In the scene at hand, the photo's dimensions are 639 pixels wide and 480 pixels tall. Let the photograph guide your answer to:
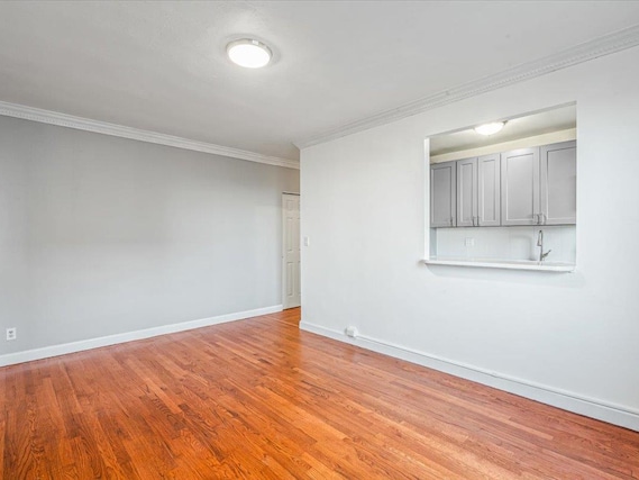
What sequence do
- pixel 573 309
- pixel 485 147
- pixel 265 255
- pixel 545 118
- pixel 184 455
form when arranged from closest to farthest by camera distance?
pixel 184 455, pixel 573 309, pixel 545 118, pixel 485 147, pixel 265 255

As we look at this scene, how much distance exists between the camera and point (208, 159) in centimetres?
500

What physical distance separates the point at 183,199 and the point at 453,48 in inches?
152

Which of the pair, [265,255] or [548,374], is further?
[265,255]

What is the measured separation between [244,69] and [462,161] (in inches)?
114

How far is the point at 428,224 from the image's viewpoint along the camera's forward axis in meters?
3.29

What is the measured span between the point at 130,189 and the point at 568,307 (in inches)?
191

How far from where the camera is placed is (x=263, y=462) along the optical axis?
190cm

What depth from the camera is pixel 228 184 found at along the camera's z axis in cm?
520

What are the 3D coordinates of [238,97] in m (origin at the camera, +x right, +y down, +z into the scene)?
(-0.78, -1.39, 3.23)

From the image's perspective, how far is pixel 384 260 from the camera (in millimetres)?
3658

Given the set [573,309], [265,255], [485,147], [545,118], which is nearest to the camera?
[573,309]

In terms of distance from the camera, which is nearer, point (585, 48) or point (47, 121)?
point (585, 48)

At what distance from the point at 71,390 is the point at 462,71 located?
425cm

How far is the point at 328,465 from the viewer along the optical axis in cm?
186

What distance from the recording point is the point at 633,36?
2.05 meters

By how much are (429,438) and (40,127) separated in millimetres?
4792

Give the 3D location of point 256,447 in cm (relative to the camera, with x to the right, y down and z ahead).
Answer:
(-38, 128, 204)

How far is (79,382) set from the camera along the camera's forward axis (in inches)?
121

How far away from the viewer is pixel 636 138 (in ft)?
6.85

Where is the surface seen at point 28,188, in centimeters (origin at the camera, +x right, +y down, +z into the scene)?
(-310, -55, 365)

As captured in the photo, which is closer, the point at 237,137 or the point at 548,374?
the point at 548,374

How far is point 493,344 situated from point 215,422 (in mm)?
2324
